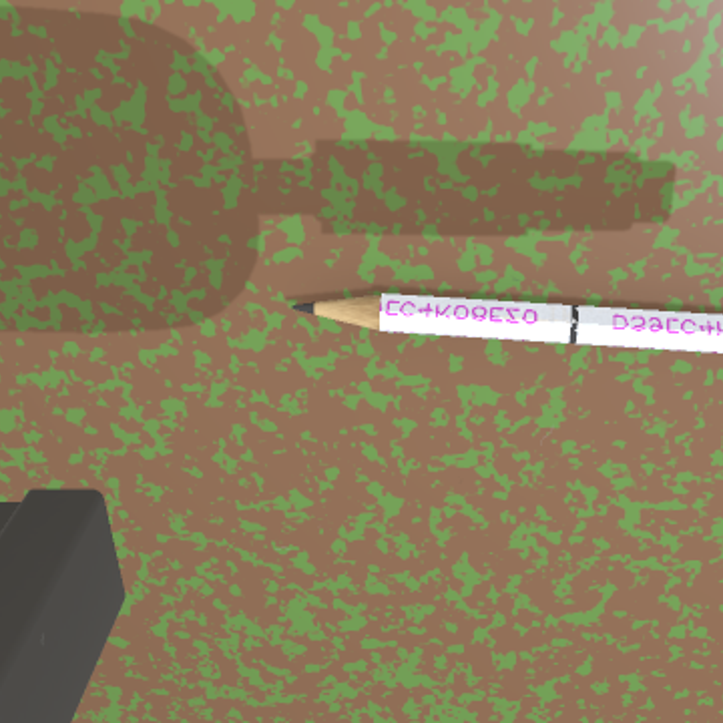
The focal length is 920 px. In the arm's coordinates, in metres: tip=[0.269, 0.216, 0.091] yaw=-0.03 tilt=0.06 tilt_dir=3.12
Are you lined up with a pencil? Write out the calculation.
Pencil: pixel (669, 330)
Spot straight below the gripper: (580, 191)
Gap right in the image ≈ 0.020 m
Gap up in the image ≈ -0.027 m
Image right, in the arm's axes = (cos(yaw), sin(yaw)) = (cos(-0.03), sin(-0.03)) = (1.000, -0.030)
Image up, in the arm's axes = (-sin(yaw), cos(yaw)) = (0.030, 1.000)
Move = gap right * image right + gap up * image up = 0.020 * (1.000, -0.030) + (-0.027) * (0.030, 1.000) = (0.019, -0.028) m
New position = tip + move = (0.269, 0.216) + (0.019, -0.028) = (0.288, 0.188) m
Length of the move = sqrt(0.019^2 + (-0.028)^2) = 0.034 m
Lined up (within 0.02 m)? 0.034 >= 0.02, so no
